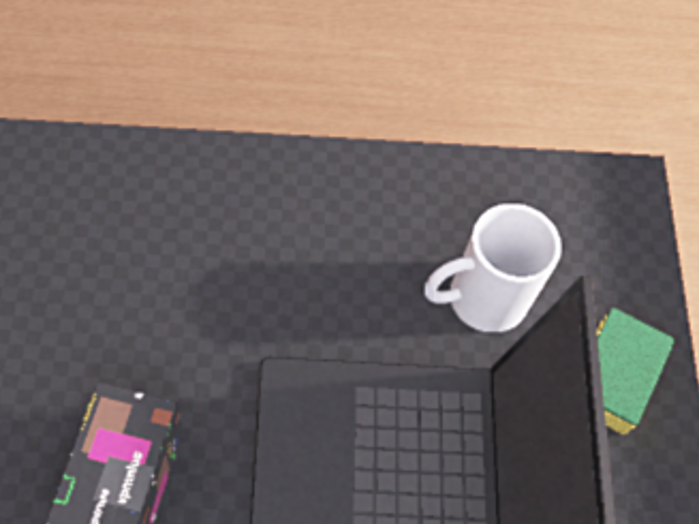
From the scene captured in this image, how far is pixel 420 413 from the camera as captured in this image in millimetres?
856

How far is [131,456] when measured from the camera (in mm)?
748

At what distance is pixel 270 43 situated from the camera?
2006 mm

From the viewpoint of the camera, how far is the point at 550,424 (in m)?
0.736

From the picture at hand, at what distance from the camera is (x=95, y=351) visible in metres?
0.866

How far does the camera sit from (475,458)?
84.0 cm

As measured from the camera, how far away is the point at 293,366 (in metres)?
0.865

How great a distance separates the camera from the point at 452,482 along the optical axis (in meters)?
0.829

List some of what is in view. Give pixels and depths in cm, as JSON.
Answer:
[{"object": "box", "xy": [114, 478], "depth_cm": 73.9}, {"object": "sponge", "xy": [629, 366], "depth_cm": 87.5}, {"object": "mug", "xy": [509, 253], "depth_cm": 91.9}]
